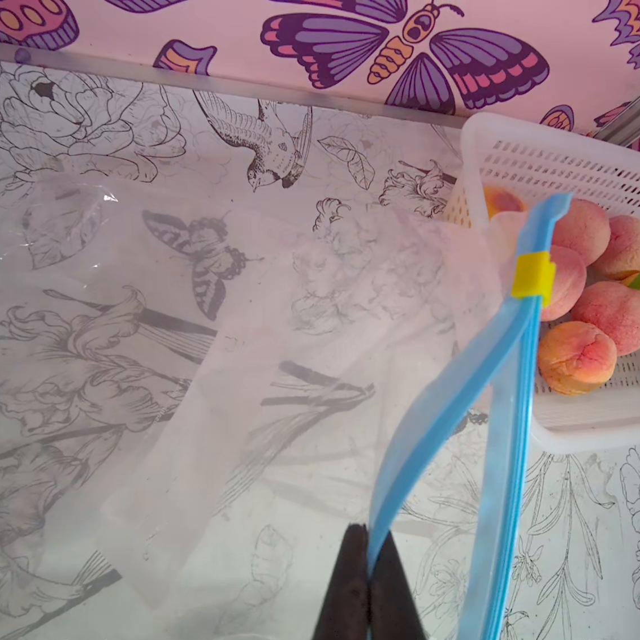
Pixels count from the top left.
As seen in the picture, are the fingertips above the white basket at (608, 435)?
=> No.
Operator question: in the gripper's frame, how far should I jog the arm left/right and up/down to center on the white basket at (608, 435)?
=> Right by 17.8cm, then down by 10.4cm.
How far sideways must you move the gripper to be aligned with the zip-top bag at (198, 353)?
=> Left by 12.9cm.
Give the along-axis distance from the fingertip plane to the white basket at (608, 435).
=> 15.8cm.
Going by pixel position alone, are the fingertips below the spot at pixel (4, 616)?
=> No.
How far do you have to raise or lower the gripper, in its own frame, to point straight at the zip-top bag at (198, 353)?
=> Down by 5.5cm.
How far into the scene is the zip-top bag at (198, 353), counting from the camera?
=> 28.7cm.
